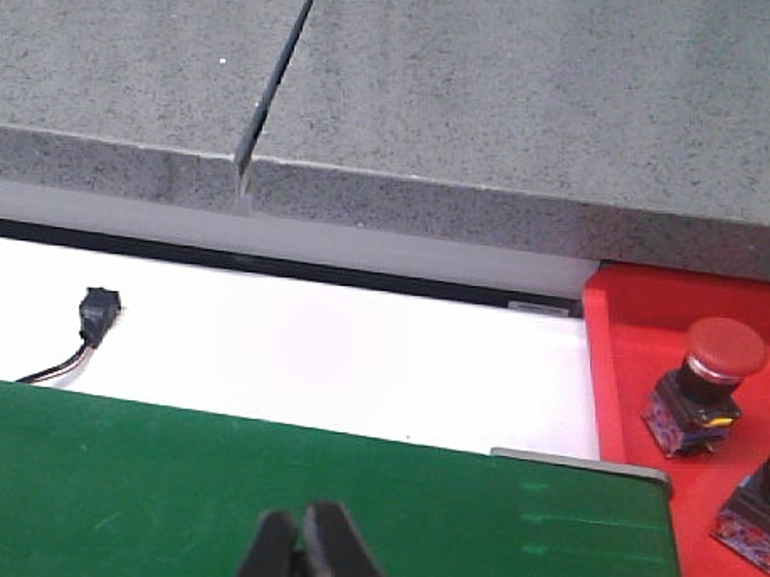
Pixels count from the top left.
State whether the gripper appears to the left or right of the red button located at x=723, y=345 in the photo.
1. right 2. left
2
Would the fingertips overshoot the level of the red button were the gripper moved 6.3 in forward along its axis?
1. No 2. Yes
1
